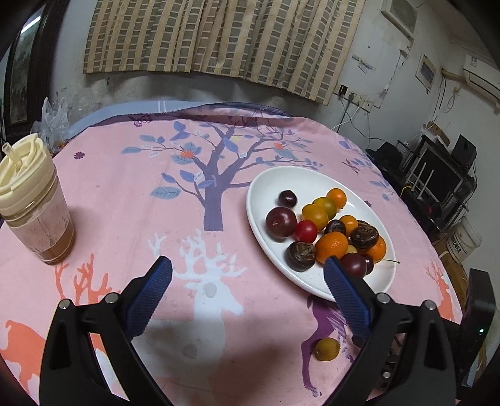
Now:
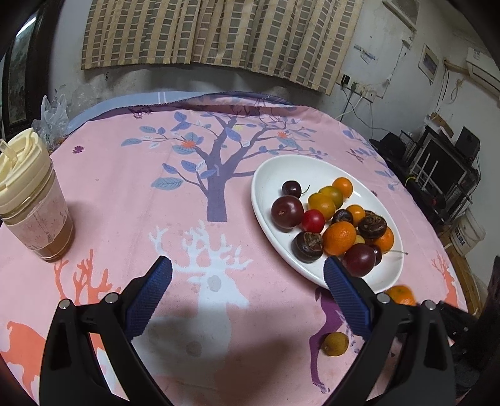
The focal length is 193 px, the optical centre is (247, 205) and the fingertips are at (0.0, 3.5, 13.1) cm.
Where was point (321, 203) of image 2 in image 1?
[314, 214]
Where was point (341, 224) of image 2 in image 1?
[333, 234]
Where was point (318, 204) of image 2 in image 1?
[311, 215]
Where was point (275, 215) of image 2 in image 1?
[269, 225]
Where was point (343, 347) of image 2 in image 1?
[334, 352]
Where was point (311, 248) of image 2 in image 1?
[303, 258]
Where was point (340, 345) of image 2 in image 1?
[332, 351]
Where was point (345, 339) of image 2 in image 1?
[337, 345]
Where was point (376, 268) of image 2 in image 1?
[368, 277]
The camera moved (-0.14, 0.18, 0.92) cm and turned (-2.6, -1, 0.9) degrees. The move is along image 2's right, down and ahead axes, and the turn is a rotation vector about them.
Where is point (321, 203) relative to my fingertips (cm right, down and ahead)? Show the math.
Match in image 1: (314, 214)
Lens distortion: small
Without the rotation = (314, 214) rotated by (2.6, 1, -0.9) degrees = (318, 204)
Shift in x = 318 - 321 = -3 px, too small to triangulate
Estimated depth: about 23.8 cm
Right of the camera: about 9.6 cm
Down from the camera: about -0.3 cm
Offset = (right, down, depth) - fingertips = (9.6, -0.3, 23.8) - (0.0, 3.5, 13.1) = (9.6, -3.8, 10.7) cm
Between the fingers? no
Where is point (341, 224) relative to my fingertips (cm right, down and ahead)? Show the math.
Match in image 1: (333, 234)
Lens distortion: small
Without the rotation = (333, 234) rotated by (2.6, 1, -0.9) degrees = (337, 224)
Shift in x = 337 - 341 = -4 px, too small to triangulate
Estimated depth: about 20.3 cm
Right of the camera: about 10.8 cm
Down from the camera: about 2.2 cm
Offset = (right, down, depth) - fingertips = (10.8, 2.2, 20.3) - (0.0, 3.5, 13.1) = (10.8, -1.3, 7.2) cm
Between the fingers? no
